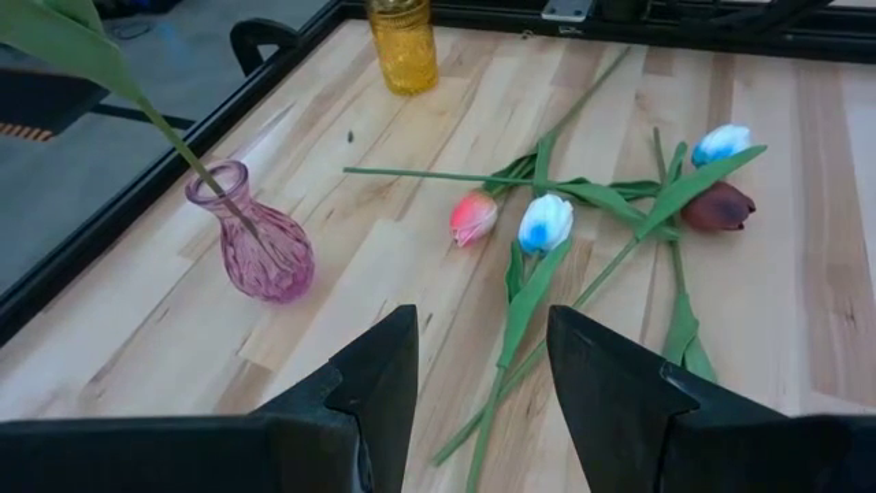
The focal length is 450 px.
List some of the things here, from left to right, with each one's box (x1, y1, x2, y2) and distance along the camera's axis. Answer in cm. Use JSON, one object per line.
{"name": "green flower stem", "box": [134, 97, 261, 244], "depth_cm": 18.3}
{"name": "pink glass vase", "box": [185, 160, 315, 303], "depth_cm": 30.0}
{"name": "yellow glass jar", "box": [367, 0, 438, 96], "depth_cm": 44.4}
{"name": "green flower stem", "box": [433, 237, 641, 466], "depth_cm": 29.3}
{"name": "pink artificial tulip", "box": [450, 190, 498, 246], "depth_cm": 33.3}
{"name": "green flower stem", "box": [467, 366, 506, 493], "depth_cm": 27.2}
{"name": "blue white artificial tulip", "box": [519, 194, 574, 253], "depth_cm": 31.8}
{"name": "dark red artificial tulip", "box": [680, 181, 756, 231], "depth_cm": 30.9}
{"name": "blue white artificial tulip", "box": [691, 125, 751, 168], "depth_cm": 32.5}

